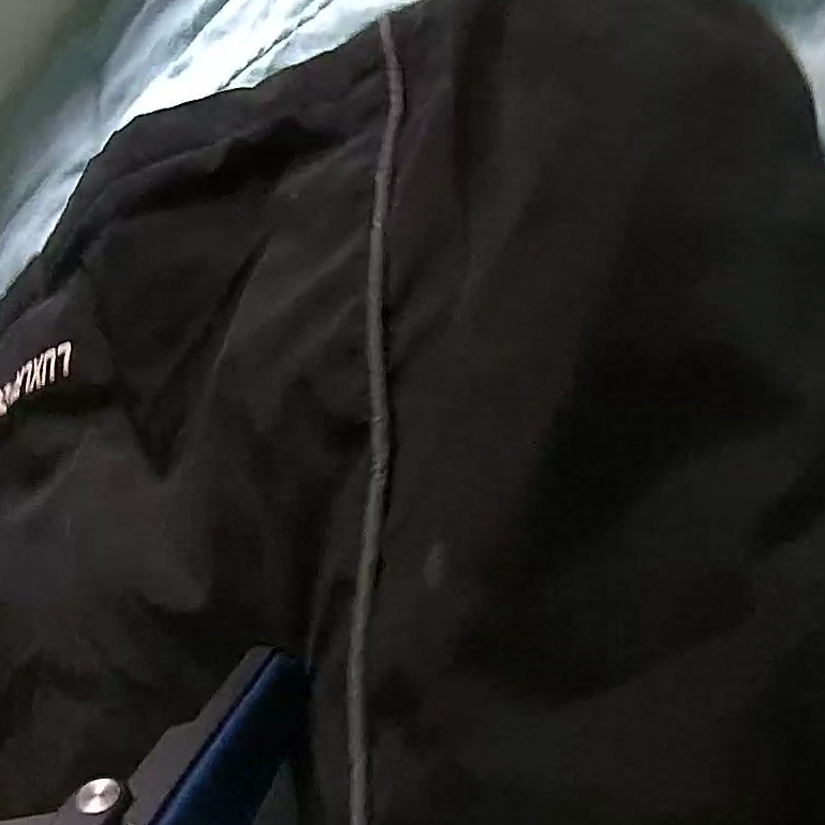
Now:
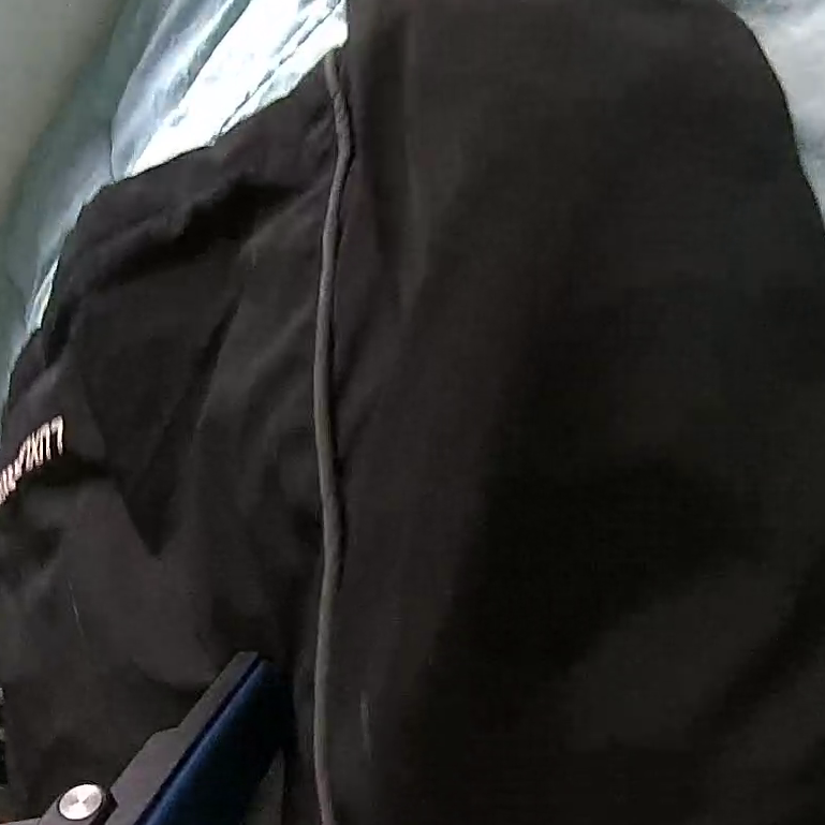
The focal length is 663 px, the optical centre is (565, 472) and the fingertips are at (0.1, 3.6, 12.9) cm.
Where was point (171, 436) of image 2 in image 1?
[189, 361]
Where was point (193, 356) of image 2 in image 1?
[217, 289]
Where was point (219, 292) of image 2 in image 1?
[247, 231]
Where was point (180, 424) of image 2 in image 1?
[199, 351]
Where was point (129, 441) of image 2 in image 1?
[145, 364]
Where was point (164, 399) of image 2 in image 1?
[188, 324]
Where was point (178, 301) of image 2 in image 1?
[206, 235]
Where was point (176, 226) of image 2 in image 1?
[212, 161]
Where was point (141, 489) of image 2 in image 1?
[152, 413]
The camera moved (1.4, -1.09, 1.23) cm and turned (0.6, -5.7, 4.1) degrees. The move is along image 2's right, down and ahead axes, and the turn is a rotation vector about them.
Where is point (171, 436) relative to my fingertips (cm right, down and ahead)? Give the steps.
In image 1: (189, 361)
Lens distortion: noticeable, but triangulation still works here
Corrected for the turn = (189, 361) rotated by (-0.6, 5.7, -4.1) degrees = (266, 397)
Shift in x = 266 - 171 = 95 px
Pixels from centre = 266 - 565 = -299 px
Depth = (focal length * move right - pixels from centre * move ahead) / shift = (663 * 1.4 - (-299) * 1.23) / 95 = (928.2 - (-367.77)) / 95 = 1295.97 / 95 = 13.6 cm
Right of the camera: about -9.3 cm
Down from the camera: about -0.9 cm
From the fingertips = (right, down, depth) - fingertips = (-9.3, -0.9, 13.6) - (0.1, 3.6, 12.9) = (-9.4, -4.5, 0.7) cm
Would closing now pinch that exact spot? no
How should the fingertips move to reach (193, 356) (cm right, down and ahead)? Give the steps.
In image 1: (217, 289)
Lens distortion: noticeable, but triangulation still works here
Corrected for the turn = (217, 289) rotated by (-0.6, 5.7, -4.1) degrees = (287, 326)
Shift in x = 287 - 193 = 94 px
Pixels from centre = 287 - 565 = -278 px
Depth = (focal length * move right - pixels from centre * move ahead) / shift = (663 * 1.4 - (-278) * 1.23) / 94 = (928.2 - (-341.94)) / 94 = 1270.14 / 94 = 13.5 cm
Right of the camera: about -8.6 cm
Down from the camera: about -2.7 cm
From the fingertips = (right, down, depth) - fingertips = (-8.6, -2.7, 13.5) - (0.1, 3.6, 12.9) = (-8.7, -6.3, 0.6) cm
Would closing now pinch that exact spot? no
